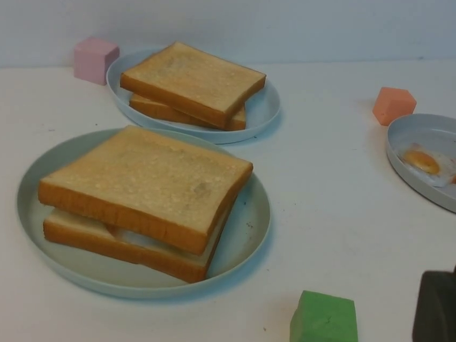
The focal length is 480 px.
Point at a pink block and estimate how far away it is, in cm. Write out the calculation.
Position in the image: (97, 52)
Edge pixels: (88, 80), (100, 39)
Span in the image = sqrt((100 - 88)^2 + (80 - 39)^2) = 43 px
True span ≈ 4.6 cm
Depth = focal length * true span / span in the image = 480 * 4.6 / 43 = 51.3 cm
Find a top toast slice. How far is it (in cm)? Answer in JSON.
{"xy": [152, 185], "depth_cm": 34.0}
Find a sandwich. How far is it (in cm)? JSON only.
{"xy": [152, 108], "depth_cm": 48.3}
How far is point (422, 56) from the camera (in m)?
0.793
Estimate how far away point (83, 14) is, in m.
0.515
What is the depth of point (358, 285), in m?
0.390
